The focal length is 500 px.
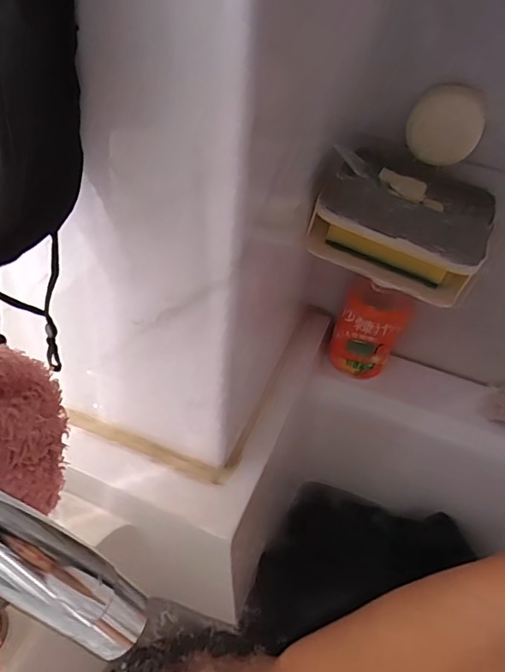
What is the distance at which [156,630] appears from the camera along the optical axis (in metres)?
0.496

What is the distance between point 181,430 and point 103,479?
7.9 centimetres

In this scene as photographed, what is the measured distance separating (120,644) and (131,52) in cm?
29.5

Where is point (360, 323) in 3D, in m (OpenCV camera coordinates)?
(0.105, -0.012, 0.488)

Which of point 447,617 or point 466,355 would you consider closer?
point 447,617

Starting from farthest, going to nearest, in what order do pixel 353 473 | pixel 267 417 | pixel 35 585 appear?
pixel 353 473
pixel 267 417
pixel 35 585

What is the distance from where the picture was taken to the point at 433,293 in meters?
0.406

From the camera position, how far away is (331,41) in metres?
0.402

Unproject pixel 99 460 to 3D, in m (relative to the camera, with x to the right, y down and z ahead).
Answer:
(-0.131, 0.107, 0.432)

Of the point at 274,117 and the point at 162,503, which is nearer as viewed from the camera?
the point at 162,503

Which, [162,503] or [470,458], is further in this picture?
[470,458]

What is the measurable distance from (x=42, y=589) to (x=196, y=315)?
19.6 centimetres

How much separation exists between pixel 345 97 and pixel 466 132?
132mm

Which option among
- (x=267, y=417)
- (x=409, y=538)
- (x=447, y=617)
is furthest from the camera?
(x=409, y=538)

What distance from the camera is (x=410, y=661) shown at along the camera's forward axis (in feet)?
1.169

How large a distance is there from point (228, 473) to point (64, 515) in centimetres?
14.9

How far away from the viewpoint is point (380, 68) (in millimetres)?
413

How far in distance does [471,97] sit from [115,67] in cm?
25.1

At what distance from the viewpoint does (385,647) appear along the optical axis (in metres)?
0.371

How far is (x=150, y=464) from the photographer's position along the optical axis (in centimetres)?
42.9

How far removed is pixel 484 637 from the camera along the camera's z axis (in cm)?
33.1

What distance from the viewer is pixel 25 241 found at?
0.888ft

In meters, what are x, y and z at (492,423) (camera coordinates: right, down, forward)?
(0.243, 0.089, 0.510)
